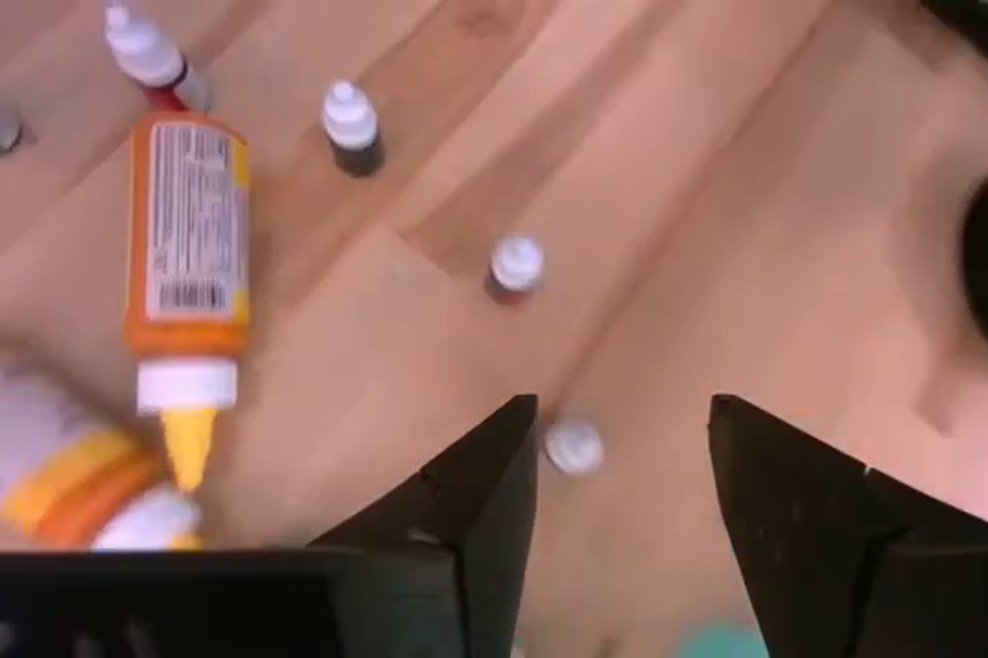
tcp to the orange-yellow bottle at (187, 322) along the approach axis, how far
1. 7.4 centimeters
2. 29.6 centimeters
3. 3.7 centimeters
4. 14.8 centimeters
1

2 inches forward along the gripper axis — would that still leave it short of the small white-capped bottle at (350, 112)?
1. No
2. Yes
2

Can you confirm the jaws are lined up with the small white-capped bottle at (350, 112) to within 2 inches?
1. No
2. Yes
1

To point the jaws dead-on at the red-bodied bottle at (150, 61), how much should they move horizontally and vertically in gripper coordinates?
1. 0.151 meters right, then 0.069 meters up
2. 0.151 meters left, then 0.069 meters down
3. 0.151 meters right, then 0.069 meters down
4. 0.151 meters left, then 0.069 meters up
4

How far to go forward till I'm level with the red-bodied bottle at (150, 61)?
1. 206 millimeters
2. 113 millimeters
2

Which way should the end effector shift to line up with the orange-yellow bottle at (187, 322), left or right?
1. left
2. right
1

